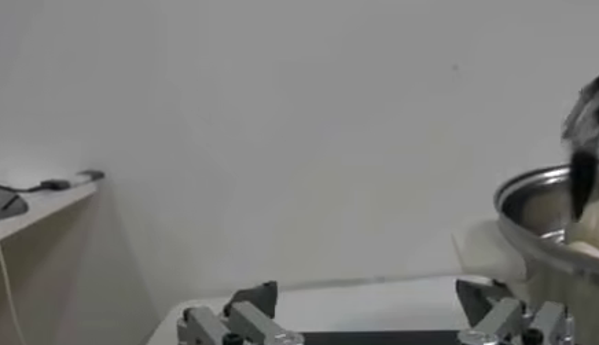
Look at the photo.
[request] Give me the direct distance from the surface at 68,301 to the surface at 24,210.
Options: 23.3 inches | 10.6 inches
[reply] 10.6 inches
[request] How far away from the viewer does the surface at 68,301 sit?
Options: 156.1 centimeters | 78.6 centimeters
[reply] 78.6 centimeters
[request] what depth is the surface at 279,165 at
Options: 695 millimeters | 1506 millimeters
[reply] 695 millimeters
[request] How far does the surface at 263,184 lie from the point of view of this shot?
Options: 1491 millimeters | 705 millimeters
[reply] 705 millimeters
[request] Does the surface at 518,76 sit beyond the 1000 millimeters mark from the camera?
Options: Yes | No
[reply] No
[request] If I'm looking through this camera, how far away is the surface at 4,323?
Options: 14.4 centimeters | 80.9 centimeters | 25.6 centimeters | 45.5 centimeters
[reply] 80.9 centimeters
